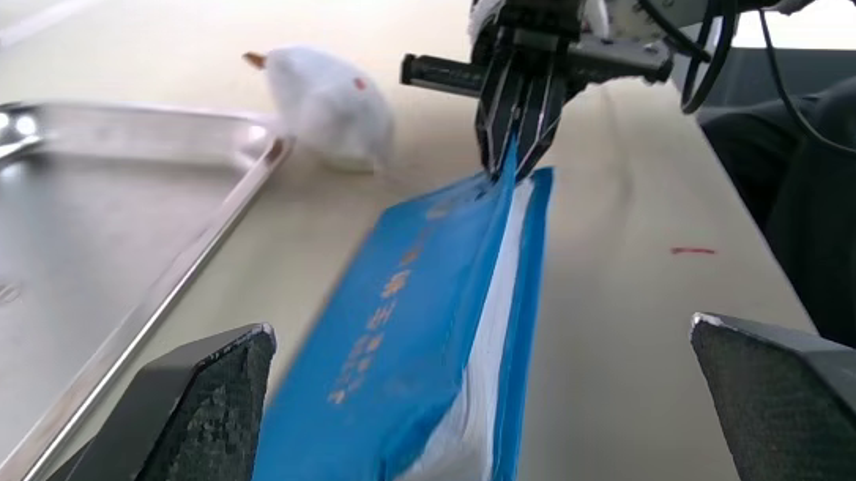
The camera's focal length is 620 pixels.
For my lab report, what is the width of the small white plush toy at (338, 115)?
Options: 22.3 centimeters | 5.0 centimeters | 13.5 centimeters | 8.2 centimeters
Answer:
5.0 centimeters
